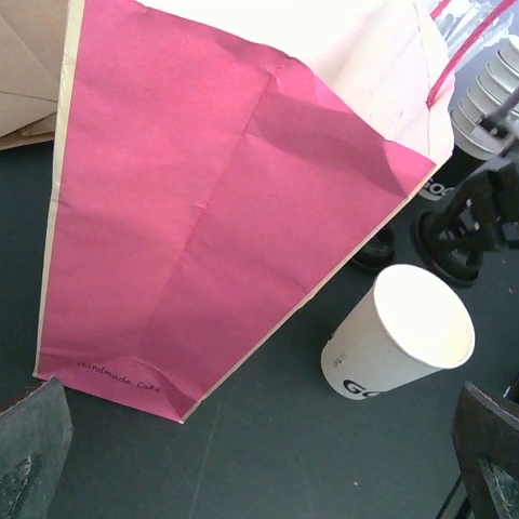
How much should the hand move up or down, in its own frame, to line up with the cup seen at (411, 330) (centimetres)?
10.2 cm down

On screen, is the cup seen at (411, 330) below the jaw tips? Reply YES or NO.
NO

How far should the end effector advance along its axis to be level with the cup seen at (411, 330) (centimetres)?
17.9 cm

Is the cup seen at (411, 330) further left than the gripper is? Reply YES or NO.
NO

